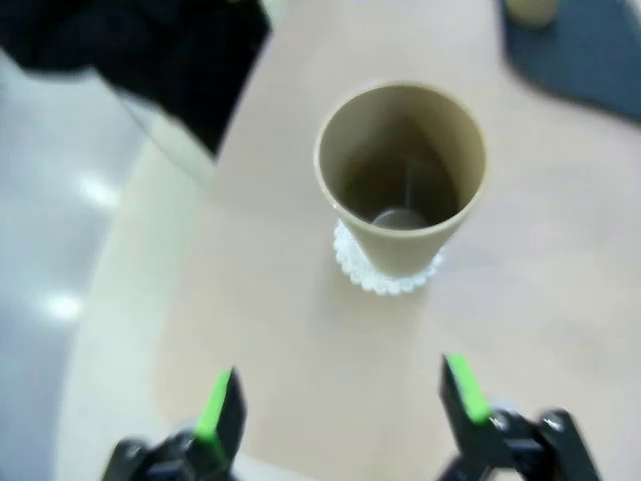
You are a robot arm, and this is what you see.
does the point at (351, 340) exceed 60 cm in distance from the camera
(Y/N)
N.
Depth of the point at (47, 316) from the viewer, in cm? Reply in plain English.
The point at (47, 316) appears at a camera distance of 113.1 cm.
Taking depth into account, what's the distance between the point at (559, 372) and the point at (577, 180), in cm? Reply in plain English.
Straight-line distance, the point at (559, 372) to the point at (577, 180): 18.1 cm.
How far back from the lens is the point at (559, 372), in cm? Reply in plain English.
Seen from the camera, the point at (559, 372) lies at a depth of 25.5 cm.
